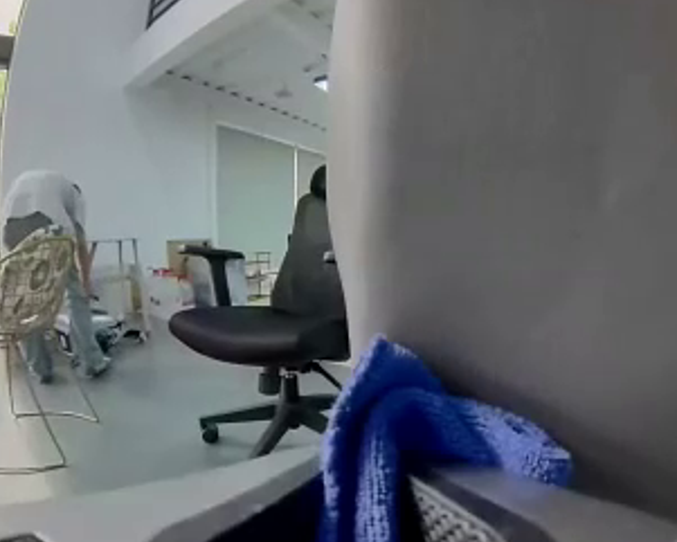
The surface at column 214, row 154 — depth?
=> The camera is 4.18 metres from the surface at column 214, row 154.
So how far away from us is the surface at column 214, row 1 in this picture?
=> 2.16 metres from the camera.
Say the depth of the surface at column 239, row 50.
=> 3.09 metres.
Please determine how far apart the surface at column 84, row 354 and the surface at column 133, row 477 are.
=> My estimate is 1.11 metres.
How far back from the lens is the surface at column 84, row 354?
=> Maybe 1.66 metres.
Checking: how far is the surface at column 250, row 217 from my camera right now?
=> 4.80 metres or so.
